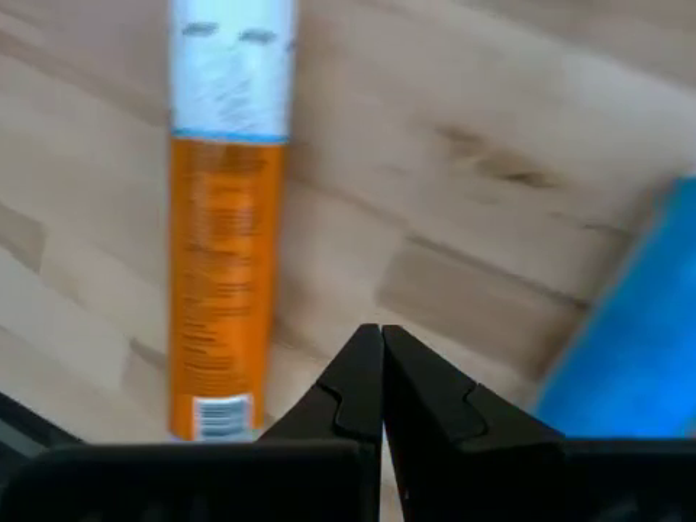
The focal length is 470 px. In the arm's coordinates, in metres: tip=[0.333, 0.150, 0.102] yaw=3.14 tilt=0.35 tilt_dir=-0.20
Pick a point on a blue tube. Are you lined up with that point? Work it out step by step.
Blue tube: pixel (689, 316)
Spot straight below the gripper: (446, 238)
Error right in the picture ≈ 0.084 m
Error up in the picture ≈ -0.011 m
Picture right, in the arm's axes = (cos(yaw), sin(yaw)) = (cos(3.14), sin(3.14)) = (-1.000, 0.002)
Picture up, in the arm's axes = (-sin(yaw), cos(yaw)) = (-0.002, -1.000)
Move = error right × picture right + error up × picture up = 0.084 × (-1.000, 0.002) + (-0.011) × (-0.002, -1.000) = (-0.084, 0.011) m
Goal = tip + move = (0.333, 0.150) + (-0.084, 0.011) = (0.249, 0.161) m
Length of the move = √((-0.084)² + 0.011²) = 0.085 m
Lined up (within 0.02 m)? 0.085 ≥ 0.02, so no
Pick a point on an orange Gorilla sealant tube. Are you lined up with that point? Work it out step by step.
Orange Gorilla sealant tube: pixel (232, 41)
Spot straight below the gripper: (446, 238)
Error right in the picture ≈ -0.074 m
Error up in the picture ≈ 0.078 m
Picture right, in the arm's axes = (cos(yaw), sin(yaw)) = (cos(3.14), sin(3.14)) = (-1.000, 0.002)
Picture up, in the arm's axes = (-sin(yaw), cos(yaw)) = (-0.002, -1.000)
Move = error right × picture right + error up × picture up = -0.074 × (-1.000, 0.002) + 0.078 × (-0.002, -1.000) = (0.074, -0.078) m
Goal = tip + move = (0.333, 0.150) + (0.074, -0.078) = (0.407, 0.072) m
Length of the move = √(0.074² + (-0.078)²) = 0.108 m
Lined up (within 0.02 m)? 0.108 ≥ 0.02, so no
